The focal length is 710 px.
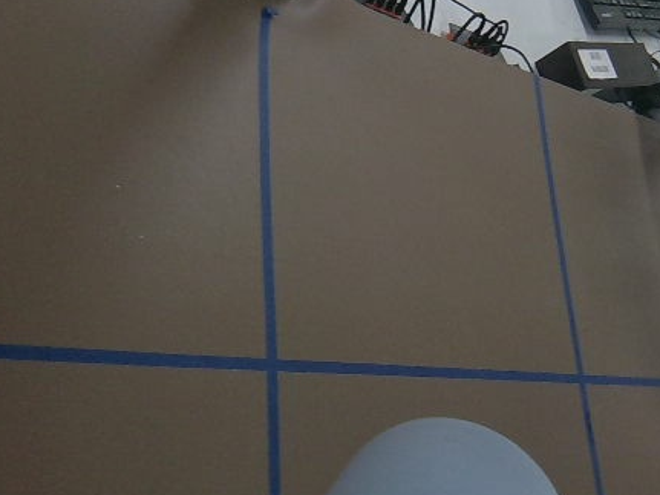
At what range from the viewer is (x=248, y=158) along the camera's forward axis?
618 mm

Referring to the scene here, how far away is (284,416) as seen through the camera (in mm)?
566

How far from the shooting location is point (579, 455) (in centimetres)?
73.0

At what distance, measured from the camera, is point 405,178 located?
0.700 meters

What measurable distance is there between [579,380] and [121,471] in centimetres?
48.9

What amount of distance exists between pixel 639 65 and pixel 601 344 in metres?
0.468

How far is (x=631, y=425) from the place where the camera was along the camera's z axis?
804 millimetres

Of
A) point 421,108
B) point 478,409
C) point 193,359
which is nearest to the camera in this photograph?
point 193,359

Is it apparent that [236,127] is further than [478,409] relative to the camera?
No

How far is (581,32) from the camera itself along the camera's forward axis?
1.094m

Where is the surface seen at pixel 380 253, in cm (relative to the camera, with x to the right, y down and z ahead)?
(4.7, 0.6, 66.0)

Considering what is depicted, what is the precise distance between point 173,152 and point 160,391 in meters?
0.191

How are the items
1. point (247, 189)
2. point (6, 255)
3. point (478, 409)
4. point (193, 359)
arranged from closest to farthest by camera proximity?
point (6, 255), point (193, 359), point (247, 189), point (478, 409)

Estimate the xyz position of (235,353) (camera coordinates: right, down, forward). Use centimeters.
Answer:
(-7.3, 8.2, 56.2)

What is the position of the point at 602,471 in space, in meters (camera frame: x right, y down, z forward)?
(0.290, 0.238, 0.748)

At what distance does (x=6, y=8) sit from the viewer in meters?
0.545

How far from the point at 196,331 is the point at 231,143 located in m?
0.166

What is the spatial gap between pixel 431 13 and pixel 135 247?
56.5 cm

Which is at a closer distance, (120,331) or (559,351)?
(120,331)

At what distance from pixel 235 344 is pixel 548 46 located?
0.732m

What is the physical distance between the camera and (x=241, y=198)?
0.604m

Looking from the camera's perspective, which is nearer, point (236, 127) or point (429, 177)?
point (236, 127)

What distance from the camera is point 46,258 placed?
511 millimetres
